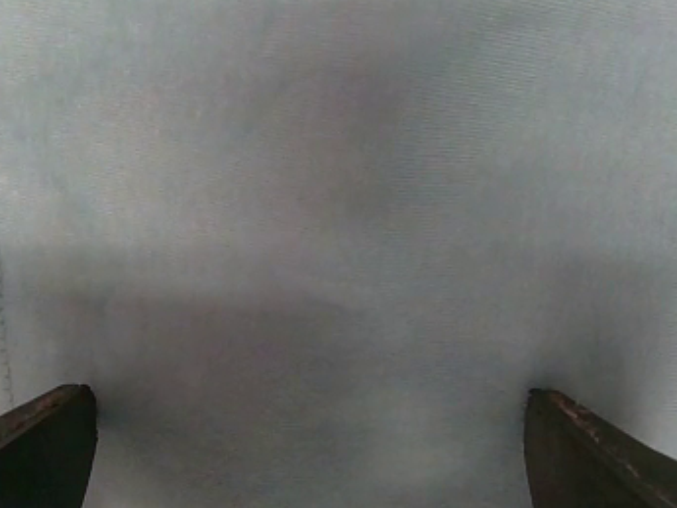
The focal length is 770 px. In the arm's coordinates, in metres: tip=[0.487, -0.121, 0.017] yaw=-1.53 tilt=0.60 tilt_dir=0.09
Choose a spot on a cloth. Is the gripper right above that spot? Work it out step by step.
Cloth: pixel (318, 150)
Where the gripper would land: (306, 399)
Offset right in the image ≈ 0.003 m
Offset up in the image ≈ 0.048 m
Image right, in the arm's axes = (cos(yaw), sin(yaw)) = (cos(-1.53), sin(-1.53)) = (0.041, -0.999)
Image up, in the arm's axes = (-sin(yaw), cos(yaw)) = (0.999, 0.041)
Move = offset right · image right + offset up · image up = 0.003 · (0.041, -0.999) + 0.048 · (0.999, 0.041) = (0.048, -0.001) m
Target = tip + move = (0.487, -0.121) + (0.048, -0.001) = (0.535, -0.122) m
Distance to move = √(0.048² + (-0.001)²) = 0.048 m
Lined up (within 0.02 m)? 0.048 ≥ 0.02, so no
